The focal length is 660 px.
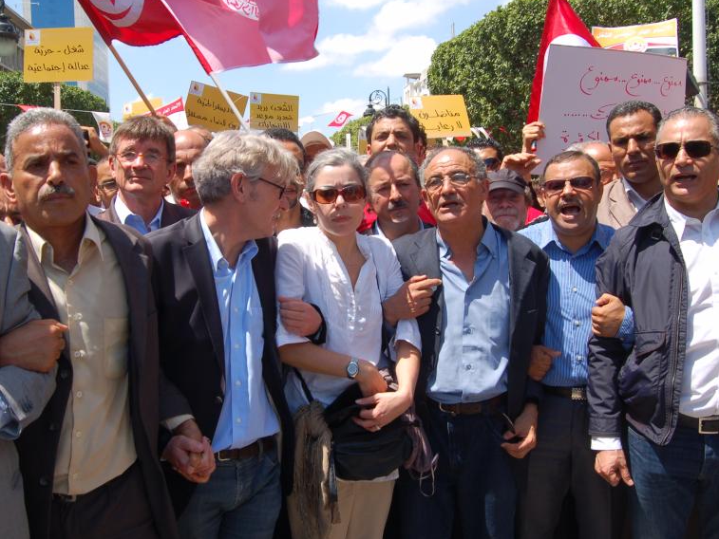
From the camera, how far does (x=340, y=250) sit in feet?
9.34

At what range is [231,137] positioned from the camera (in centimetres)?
262

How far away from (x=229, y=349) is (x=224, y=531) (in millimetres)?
718

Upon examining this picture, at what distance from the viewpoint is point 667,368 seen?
279 centimetres

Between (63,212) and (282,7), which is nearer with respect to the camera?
(63,212)

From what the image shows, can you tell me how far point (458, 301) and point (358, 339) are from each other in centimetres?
55

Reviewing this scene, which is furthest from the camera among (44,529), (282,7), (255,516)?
(282,7)

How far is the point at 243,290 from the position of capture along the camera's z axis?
2593 millimetres

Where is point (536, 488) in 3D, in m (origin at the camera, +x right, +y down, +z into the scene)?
(0.83, 1.03, 3.18)

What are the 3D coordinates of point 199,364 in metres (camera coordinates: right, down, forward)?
(-0.59, 0.35, 2.46)

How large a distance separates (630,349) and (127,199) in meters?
2.82

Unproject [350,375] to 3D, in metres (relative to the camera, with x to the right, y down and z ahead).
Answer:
(-0.03, 0.42, 2.63)

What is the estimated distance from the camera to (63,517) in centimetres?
221

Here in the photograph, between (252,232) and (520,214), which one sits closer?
(252,232)

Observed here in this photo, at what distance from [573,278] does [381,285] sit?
3.25 feet

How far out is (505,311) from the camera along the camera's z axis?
3.04m

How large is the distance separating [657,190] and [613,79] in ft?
3.50

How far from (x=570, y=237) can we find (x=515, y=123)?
23344mm

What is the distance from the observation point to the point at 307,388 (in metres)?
2.79

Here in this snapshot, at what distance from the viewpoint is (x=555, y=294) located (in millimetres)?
3244

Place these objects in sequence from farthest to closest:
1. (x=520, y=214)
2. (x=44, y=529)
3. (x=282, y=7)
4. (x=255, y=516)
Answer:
(x=282, y=7) > (x=520, y=214) > (x=255, y=516) > (x=44, y=529)

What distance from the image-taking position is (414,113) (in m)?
9.65

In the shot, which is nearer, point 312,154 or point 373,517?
point 373,517
